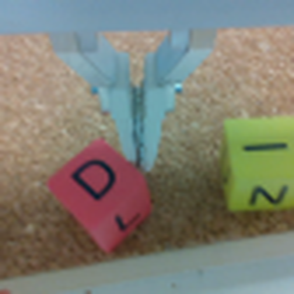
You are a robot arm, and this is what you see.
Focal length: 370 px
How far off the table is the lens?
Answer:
18.9 cm.
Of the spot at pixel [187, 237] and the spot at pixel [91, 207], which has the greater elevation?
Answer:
The spot at pixel [91, 207].
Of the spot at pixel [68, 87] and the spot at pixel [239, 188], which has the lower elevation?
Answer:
The spot at pixel [68, 87].
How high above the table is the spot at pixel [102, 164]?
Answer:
3.7 cm.
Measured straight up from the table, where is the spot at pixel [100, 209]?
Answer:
3.5 cm.
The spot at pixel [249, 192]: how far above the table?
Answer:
2.1 cm.
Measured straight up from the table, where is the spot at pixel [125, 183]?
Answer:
3.7 cm.
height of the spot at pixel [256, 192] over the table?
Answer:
2.1 cm.
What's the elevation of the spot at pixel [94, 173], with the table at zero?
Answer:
3.7 cm.
